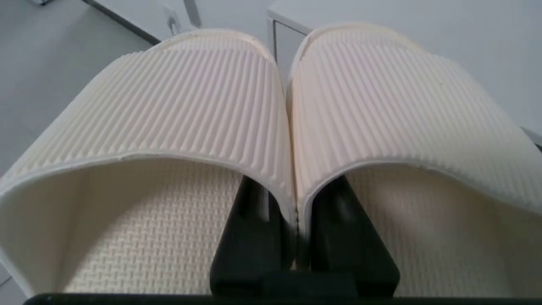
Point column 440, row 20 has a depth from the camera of 349 mm.
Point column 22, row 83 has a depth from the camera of 1549 mm.
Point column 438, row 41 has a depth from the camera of 332 mm.
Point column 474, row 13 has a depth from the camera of 351 mm.
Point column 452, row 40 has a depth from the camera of 333 mm.
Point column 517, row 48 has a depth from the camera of 323 mm.
